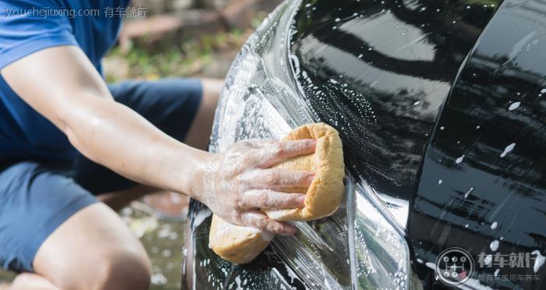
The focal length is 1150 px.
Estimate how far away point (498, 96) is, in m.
1.487
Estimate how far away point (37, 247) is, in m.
2.102
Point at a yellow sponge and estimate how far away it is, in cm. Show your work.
Position in the image: (315, 196)
Edges: (225, 259), (342, 146)
Size in the image = √((342 - 225)² + (259 - 146)²) = 163 px
Real size ≈ 22.0 cm
Distance = focal length · real size / size in the image = 1150 · 22.0 / 163 = 155.2 cm
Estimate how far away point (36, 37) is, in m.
1.965
